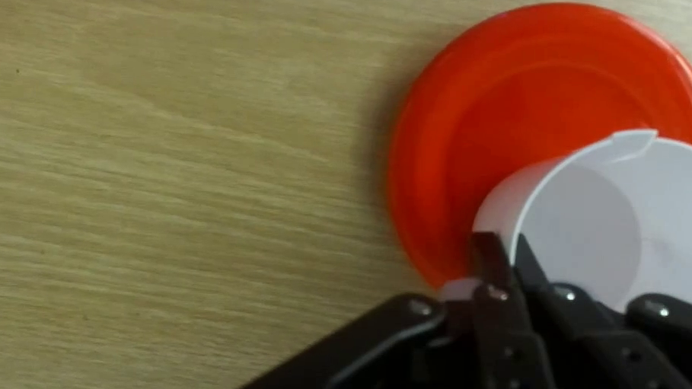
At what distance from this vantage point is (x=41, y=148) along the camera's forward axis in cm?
22.7

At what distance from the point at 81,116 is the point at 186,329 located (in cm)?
9.2

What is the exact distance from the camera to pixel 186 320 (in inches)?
9.06

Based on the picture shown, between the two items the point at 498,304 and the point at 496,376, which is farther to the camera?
the point at 498,304

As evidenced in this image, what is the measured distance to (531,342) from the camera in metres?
0.097

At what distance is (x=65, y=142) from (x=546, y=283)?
7.38 inches

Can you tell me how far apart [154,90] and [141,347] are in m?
0.101

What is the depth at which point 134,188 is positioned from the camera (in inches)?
8.98

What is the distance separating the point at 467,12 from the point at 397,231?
0.316ft

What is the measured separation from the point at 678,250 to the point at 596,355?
12.1cm

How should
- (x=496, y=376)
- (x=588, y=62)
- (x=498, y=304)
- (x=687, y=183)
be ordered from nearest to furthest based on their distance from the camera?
1. (x=496, y=376)
2. (x=498, y=304)
3. (x=687, y=183)
4. (x=588, y=62)

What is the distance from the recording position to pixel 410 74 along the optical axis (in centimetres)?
23.2

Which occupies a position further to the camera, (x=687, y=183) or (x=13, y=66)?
(x=13, y=66)

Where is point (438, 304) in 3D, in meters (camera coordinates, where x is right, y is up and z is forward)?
(0.020, -0.024, 0.120)

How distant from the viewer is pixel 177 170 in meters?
0.229

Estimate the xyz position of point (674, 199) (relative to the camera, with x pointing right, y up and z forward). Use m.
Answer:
(0.114, -0.002, 0.184)

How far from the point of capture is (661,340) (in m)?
0.108

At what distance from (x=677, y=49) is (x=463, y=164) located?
0.368 feet

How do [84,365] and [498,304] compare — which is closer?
[498,304]

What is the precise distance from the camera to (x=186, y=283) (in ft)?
0.754

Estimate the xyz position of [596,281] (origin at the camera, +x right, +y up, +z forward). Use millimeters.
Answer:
(95, -33, 204)

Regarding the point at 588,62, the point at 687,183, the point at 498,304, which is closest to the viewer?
the point at 498,304

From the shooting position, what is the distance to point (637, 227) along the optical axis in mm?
199
